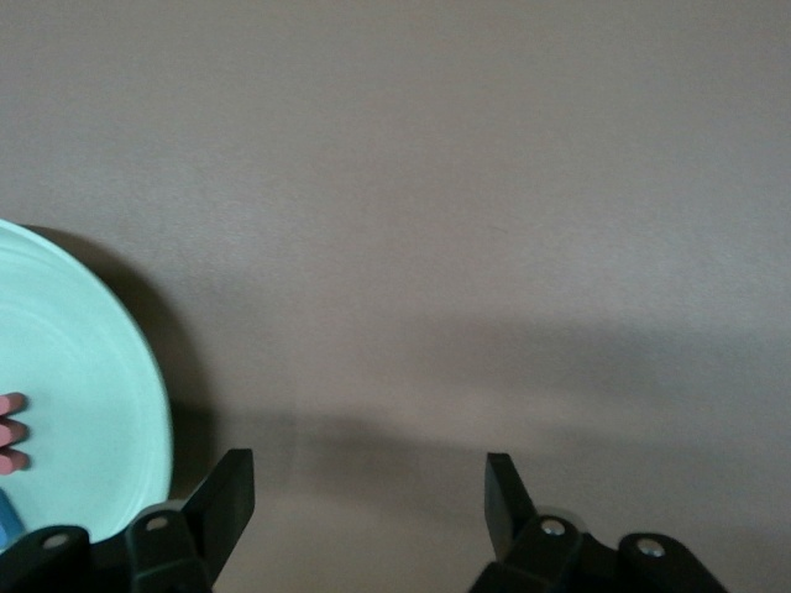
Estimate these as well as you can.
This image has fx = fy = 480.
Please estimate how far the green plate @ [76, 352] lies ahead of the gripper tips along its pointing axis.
2.2 inches
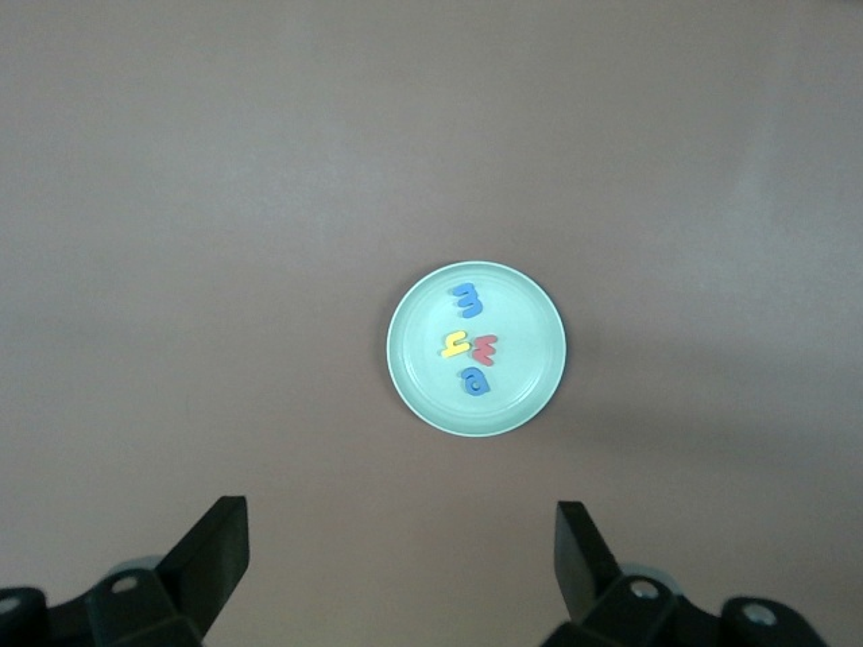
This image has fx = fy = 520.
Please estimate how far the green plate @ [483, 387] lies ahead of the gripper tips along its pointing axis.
17.4 inches
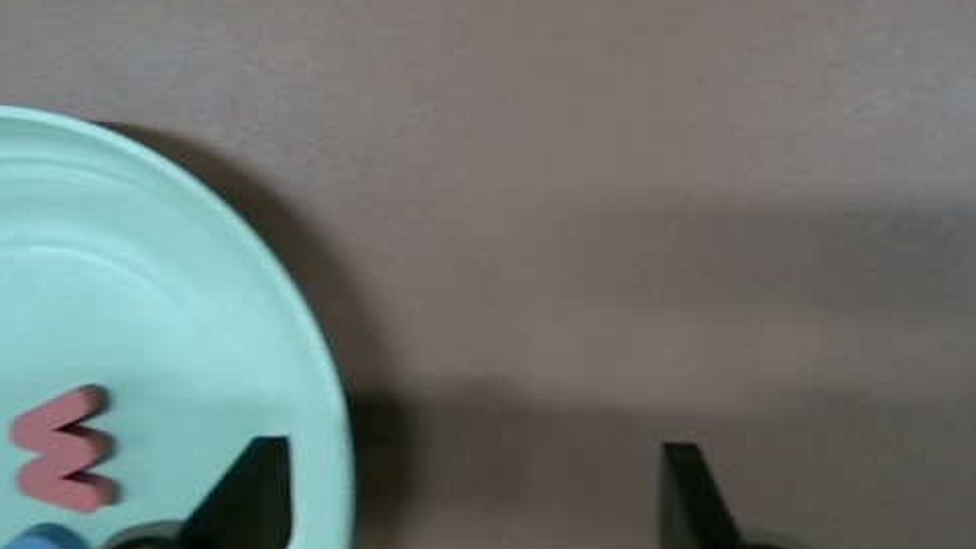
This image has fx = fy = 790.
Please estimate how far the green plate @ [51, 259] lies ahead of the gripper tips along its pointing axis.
2.7 inches
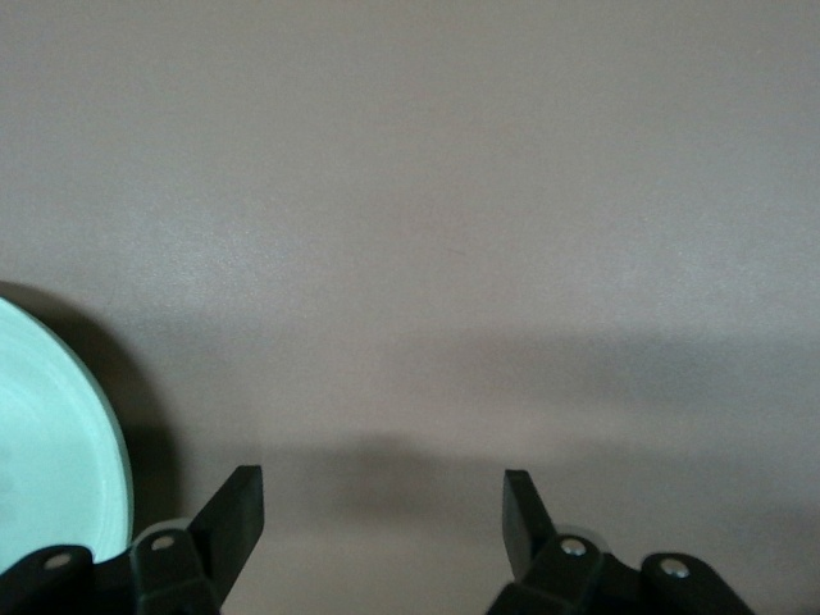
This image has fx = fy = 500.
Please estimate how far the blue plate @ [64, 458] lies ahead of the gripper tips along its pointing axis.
2.2 inches
